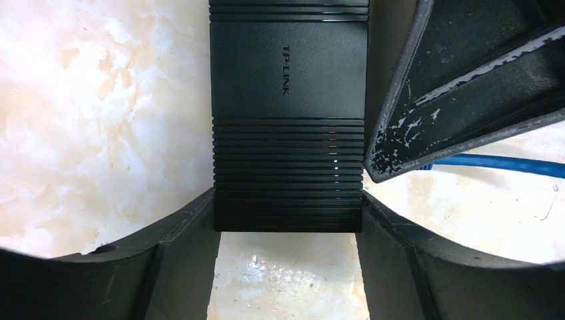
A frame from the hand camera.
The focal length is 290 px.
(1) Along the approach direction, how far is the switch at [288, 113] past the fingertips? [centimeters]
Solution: 1.1 cm
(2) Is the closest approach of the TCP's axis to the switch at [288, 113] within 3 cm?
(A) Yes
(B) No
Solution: (B) No
